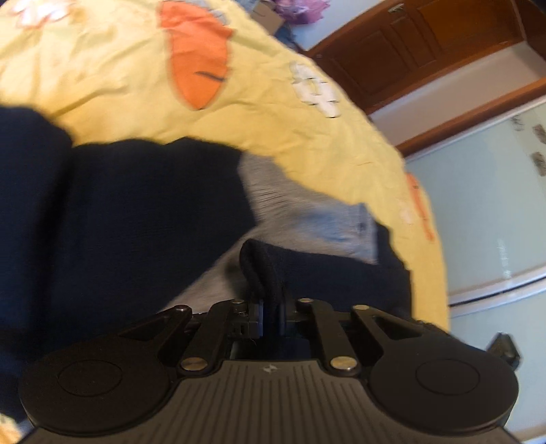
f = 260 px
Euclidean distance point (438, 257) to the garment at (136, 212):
26.9 in.
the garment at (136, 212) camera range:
4.8 in.
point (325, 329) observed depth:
3.0 in.
